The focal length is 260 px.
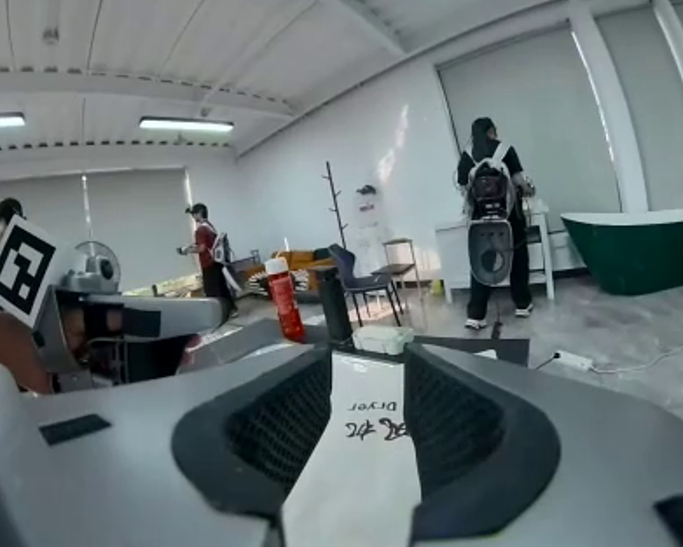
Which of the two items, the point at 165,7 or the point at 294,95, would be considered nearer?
the point at 165,7

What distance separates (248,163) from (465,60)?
404.8 cm

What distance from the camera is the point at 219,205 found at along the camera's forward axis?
4.743 meters

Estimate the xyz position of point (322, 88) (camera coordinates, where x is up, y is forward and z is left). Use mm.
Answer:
(2512, 3073, 311)

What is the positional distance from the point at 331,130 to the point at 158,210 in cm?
330.4

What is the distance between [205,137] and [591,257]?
556.3cm

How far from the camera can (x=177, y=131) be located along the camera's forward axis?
3.528 m

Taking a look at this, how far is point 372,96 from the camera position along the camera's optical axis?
287.0 centimetres

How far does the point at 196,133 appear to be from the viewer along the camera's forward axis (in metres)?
3.818

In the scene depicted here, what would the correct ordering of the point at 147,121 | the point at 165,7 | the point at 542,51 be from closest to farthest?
the point at 165,7 < the point at 542,51 < the point at 147,121

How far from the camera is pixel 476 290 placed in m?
1.864

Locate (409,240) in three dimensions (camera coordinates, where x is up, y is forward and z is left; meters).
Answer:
(0.353, 2.832, -0.747)

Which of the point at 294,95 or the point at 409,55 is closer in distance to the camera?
the point at 409,55

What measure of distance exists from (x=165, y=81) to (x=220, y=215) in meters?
2.805

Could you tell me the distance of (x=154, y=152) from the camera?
3.772m

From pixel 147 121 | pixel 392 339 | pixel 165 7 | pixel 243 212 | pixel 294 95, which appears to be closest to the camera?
pixel 392 339

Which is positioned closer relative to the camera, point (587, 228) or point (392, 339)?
point (392, 339)

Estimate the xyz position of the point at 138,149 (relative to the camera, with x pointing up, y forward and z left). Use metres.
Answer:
(1.895, 3.573, 3.465)

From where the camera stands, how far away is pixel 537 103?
1907 millimetres

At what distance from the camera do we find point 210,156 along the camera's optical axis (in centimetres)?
450.0

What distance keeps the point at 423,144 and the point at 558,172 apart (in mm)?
1511

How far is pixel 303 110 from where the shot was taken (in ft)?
11.106

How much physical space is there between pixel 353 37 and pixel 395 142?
1.311 metres
